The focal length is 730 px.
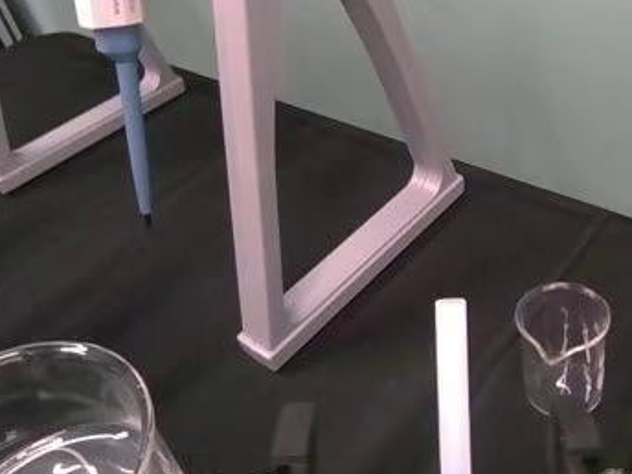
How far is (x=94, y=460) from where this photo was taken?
0.259 metres

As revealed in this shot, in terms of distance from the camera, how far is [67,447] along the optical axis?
265 mm

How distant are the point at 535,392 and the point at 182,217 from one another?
259 millimetres

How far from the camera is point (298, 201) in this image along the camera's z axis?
47.4 cm

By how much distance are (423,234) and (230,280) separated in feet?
0.378

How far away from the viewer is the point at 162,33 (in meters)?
1.174

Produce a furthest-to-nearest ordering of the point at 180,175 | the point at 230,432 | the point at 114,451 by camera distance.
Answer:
1. the point at 180,175
2. the point at 230,432
3. the point at 114,451

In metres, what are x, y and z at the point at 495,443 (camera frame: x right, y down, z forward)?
(0.079, 0.091, 0.321)

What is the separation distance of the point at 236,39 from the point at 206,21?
82.2 centimetres

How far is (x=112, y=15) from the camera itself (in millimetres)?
318

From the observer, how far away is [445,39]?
2.507ft

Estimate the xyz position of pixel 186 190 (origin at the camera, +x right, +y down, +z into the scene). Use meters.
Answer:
(-0.087, -0.033, 0.504)

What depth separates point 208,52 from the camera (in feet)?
3.658

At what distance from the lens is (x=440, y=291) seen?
15.40 inches

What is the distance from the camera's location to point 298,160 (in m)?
0.505

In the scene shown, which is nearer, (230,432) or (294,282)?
(230,432)

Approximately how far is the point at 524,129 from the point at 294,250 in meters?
0.426

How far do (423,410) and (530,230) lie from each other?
0.424 feet

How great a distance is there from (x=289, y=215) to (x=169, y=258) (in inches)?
3.03

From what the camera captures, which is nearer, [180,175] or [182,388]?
[182,388]

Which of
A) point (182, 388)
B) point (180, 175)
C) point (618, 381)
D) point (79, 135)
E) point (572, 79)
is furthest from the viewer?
point (572, 79)

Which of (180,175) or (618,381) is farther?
(180,175)

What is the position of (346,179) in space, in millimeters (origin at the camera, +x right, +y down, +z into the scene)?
(20, -39, 479)
